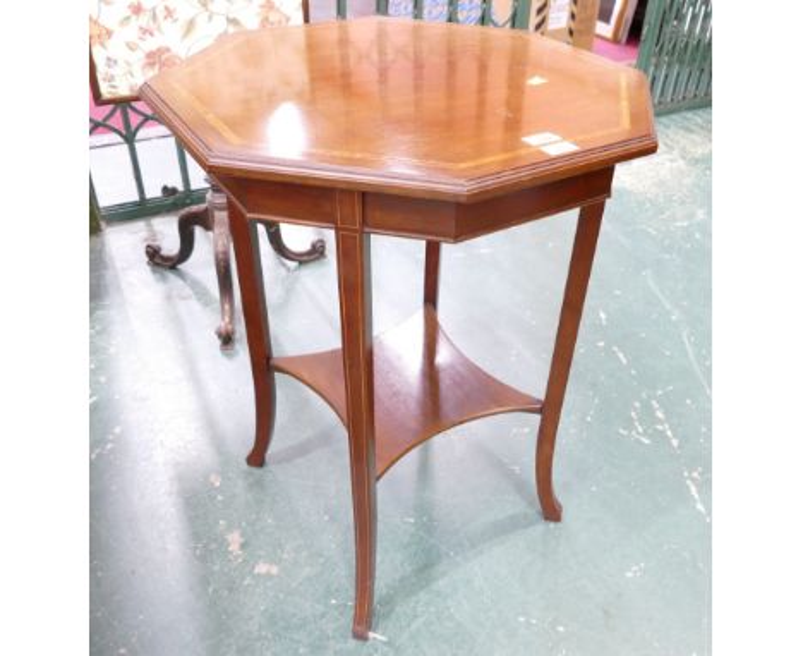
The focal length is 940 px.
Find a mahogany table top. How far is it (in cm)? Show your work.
Position in the image: (404, 105)
Endpoints: (141, 95), (651, 115)
Apparent size = √((651 - 141)² + (115 - 95)²) = 510 px
Physical size ≈ 63.5 cm
Distance = focal length × physical size / apparent size = 940 × 63.5 / 510 = 117.0 cm
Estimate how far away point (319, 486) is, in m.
1.680
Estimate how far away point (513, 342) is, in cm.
206.5
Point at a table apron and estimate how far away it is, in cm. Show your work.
Position in the image: (417, 208)
Endpoints: (239, 205), (609, 194)
Apparent size = √((609 - 239)² + (205 - 194)²) = 370 px
Physical size ≈ 43.1 cm
Distance = focal length × physical size / apparent size = 940 × 43.1 / 370 = 109.5 cm
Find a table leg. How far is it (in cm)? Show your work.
Position in the image: (361, 411)
Endpoints: (344, 194), (364, 637)
Apparent size = √((364 - 344)² + (637 - 194)²) = 443 px
Physical size ≈ 57.2 cm
Distance = focal length × physical size / apparent size = 940 × 57.2 / 443 = 121.4 cm
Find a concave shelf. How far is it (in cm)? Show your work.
Position in the image: (410, 385)
Endpoints: (273, 368), (541, 402)
Apparent size = √((541 - 273)² + (402 - 368)²) = 270 px
Physical size ≈ 44.6 cm
Distance = focal length × physical size / apparent size = 940 × 44.6 / 270 = 155.3 cm
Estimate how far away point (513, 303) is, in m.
2.209
